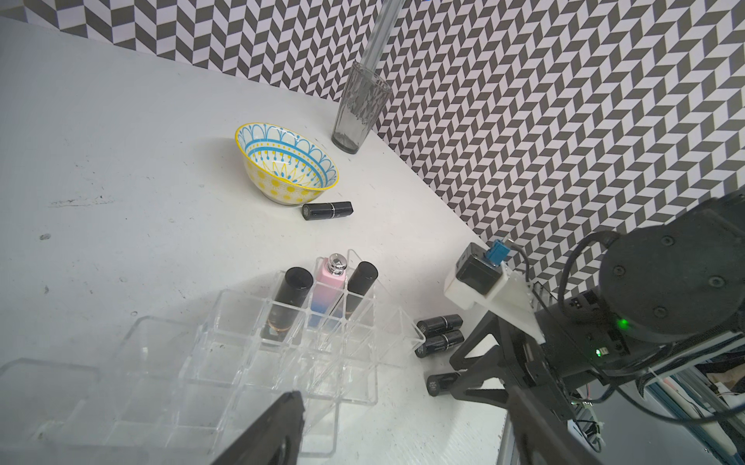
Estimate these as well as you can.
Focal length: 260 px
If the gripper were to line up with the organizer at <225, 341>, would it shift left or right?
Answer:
left
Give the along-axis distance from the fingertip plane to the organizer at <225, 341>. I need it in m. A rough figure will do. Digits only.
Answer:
0.09
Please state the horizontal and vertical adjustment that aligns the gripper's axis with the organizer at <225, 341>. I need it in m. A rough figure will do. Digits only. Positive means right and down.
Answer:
-0.14, 0.07
